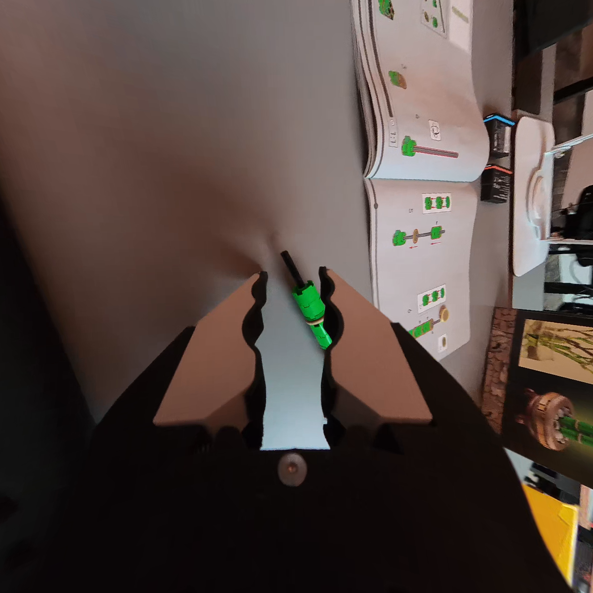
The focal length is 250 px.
Operator: Is the distance from the camera to the spot at pixel (407, 172) greater than the distance to the stalk located at (309, 304)?
Robot: yes
Operator: Camera distance of the spot at pixel (7, 540) in cm?
Robot: 8.8
Operator: I want to know how far the spot at pixel (165, 309) is from the camera. I need it in cm.
Robot: 12.7
Operator: What is the true 3D distance from the spot at pixel (564, 365) to the stalk located at (309, 304) in cm?
Robot: 35.3
